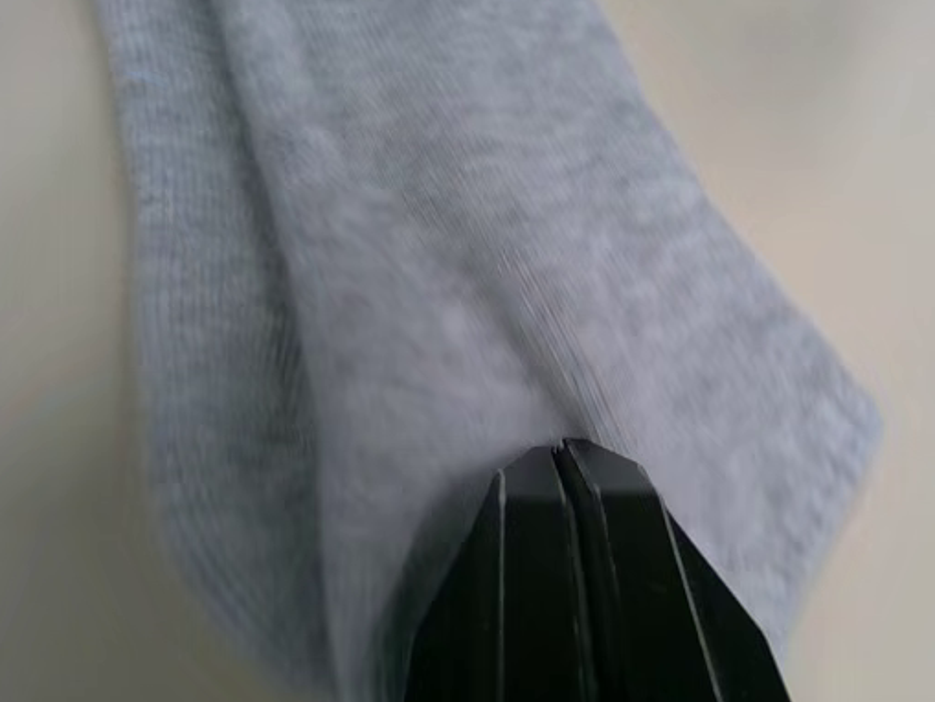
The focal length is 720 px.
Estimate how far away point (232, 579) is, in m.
0.078
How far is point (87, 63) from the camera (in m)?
0.109
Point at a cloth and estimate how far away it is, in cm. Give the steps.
Location: (432, 249)
Edges: (140, 376), (786, 301)
Span in pixels = √((786 − 140)² + (376 − 301)²) = 650 px
Actual span ≈ 9.1 cm
Distance from the camera = focal length × actual span ÷ span in pixels = 720 × 9.1 ÷ 650 = 10.1 cm
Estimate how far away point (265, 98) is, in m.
0.102
